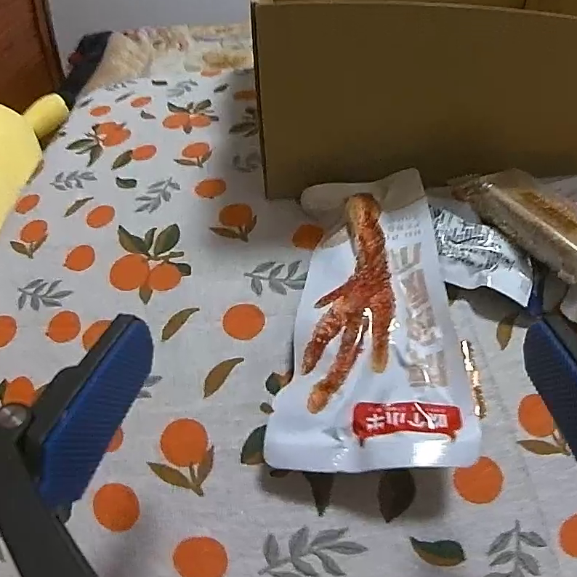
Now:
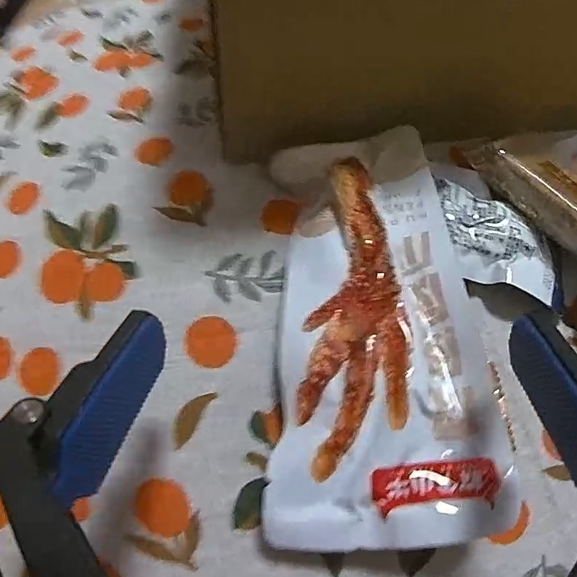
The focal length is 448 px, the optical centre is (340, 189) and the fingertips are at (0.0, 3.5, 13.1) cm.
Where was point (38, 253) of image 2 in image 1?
[110, 255]
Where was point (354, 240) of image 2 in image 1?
[360, 247]
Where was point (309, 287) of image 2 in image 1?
[324, 280]
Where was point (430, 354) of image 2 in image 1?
[411, 326]
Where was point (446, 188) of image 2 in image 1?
[441, 215]
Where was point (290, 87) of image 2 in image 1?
[317, 137]
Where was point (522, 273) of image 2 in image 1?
[501, 279]
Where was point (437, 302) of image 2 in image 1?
[421, 290]
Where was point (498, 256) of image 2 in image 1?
[481, 266]
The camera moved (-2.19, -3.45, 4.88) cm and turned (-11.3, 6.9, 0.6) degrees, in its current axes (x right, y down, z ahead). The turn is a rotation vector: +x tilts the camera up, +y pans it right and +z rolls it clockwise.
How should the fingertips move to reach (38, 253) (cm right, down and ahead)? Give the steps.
Same point in image 1: (110, 255)
Lens distortion: noticeable, but triangulation still works here
Corrected for the turn = (110, 255) rotated by (11.3, -6.9, -0.6) degrees = (40, 170)
Shift in y = 170 − 253 = -83 px
Pixels from centre = 170 − 189 = -19 px
Depth = (focal length × move down − pixels from centre × move ahead) ÷ shift = (448 × (-3.45) − (-19) × 4.88) ÷ (-83) = (-1545.6 − (-92.72)) ÷ (-83) = -1452.88 ÷ (-83) = 17.5 cm
Right of the camera ≈ -14.3 cm
Down from the camera ≈ 3.0 cm
From the fingertips = (right, down, depth) − fingertips = (-14.3, 3.0, 17.5) − (0.0, 3.5, 13.1) = (-14.3, -0.5, 4.4) cm
Between the fingers? no
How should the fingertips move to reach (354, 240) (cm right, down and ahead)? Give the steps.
Same point in image 1: (360, 247)
Lens distortion: small
Corrected for the turn = (360, 247) rotated by (11.3, -6.9, -0.6) degrees = (306, 158)
Shift in y = 158 − 240 = -82 px
Pixels from centre = 158 − 189 = -31 px
Depth = (focal length × move down − pixels from centre × move ahead) ÷ shift = (448 × (-3.45) − (-31) × 4.88) ÷ (-82) = (-1545.6 − (-151.28)) ÷ (-82) = -1394.32 ÷ (-82) = 17.0 cm
Right of the camera = (x − centre x) × depth ÷ focal length = (354 − 340) × 17.0 ÷ 448 = 0.5 cm
Down from the camera = (y − centre y) × depth ÷ focal length = (240 − 189) × 17.0 ÷ 448 = 1.9 cm
From the fingertips = (right, down, depth) − fingertips = (0.5, 1.9, 17.0) − (0.0, 3.5, 13.1) = (0.5, -1.6, 3.9) cm
Between the fingers? no
